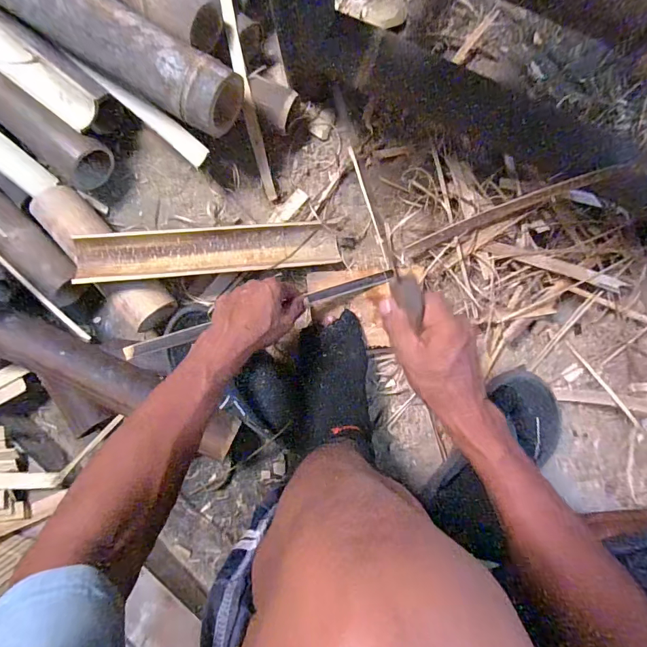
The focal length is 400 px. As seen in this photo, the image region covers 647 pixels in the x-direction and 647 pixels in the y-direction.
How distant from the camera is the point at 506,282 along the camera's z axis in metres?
0.595

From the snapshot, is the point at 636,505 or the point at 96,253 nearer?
the point at 96,253

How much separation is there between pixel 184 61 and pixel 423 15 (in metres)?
0.373

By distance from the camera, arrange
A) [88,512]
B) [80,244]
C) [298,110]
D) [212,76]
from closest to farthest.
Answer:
[88,512] < [212,76] < [80,244] < [298,110]

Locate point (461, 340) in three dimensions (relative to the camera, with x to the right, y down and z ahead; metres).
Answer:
(0.128, 0.015, 0.377)

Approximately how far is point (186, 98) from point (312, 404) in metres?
0.430

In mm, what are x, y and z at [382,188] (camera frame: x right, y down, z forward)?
(90, -206, 609)

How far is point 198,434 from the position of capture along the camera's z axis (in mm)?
381

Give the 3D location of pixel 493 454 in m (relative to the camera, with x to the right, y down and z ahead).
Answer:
(0.145, 0.111, 0.351)

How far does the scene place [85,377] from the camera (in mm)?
537

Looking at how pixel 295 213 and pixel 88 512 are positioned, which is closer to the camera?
pixel 88 512

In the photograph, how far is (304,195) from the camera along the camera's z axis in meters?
0.621

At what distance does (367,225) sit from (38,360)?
504 mm

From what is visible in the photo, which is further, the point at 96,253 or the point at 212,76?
the point at 96,253

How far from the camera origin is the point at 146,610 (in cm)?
53.4

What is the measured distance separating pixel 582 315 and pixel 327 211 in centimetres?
40.4

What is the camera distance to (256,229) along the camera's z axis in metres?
0.590

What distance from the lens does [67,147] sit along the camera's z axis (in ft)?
1.804

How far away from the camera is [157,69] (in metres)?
0.476

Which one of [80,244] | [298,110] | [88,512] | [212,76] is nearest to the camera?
[88,512]

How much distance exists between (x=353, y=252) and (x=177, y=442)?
1.277 ft

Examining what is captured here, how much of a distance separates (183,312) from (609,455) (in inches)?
25.94

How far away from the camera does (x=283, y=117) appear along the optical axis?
558 millimetres
